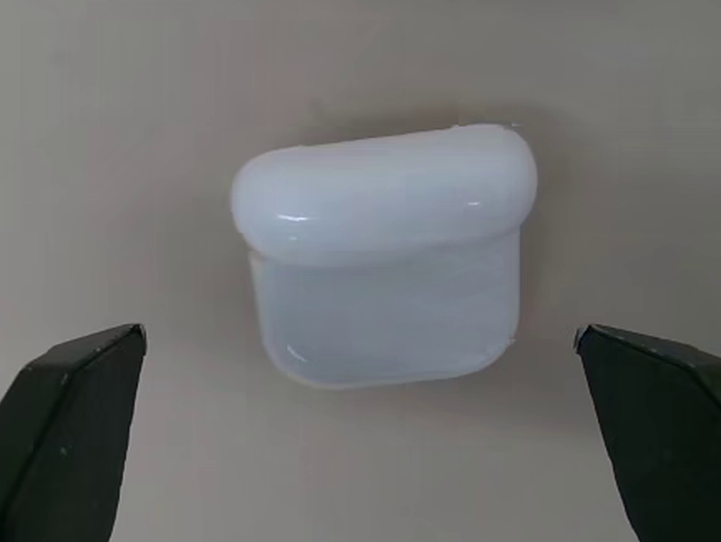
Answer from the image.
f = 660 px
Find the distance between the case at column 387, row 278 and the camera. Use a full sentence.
The case at column 387, row 278 lies at roughly 4.5 in from the camera.

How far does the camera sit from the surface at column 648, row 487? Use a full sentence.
Along the camera's viewing axis, the surface at column 648, row 487 is 3.3 in out.

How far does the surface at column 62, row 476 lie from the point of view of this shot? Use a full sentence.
The surface at column 62, row 476 lies at roughly 2.6 in from the camera.

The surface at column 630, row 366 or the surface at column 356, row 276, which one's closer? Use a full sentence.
When the surface at column 356, row 276 and the surface at column 630, row 366 are compared by distance to the camera, the closer is the surface at column 630, row 366.

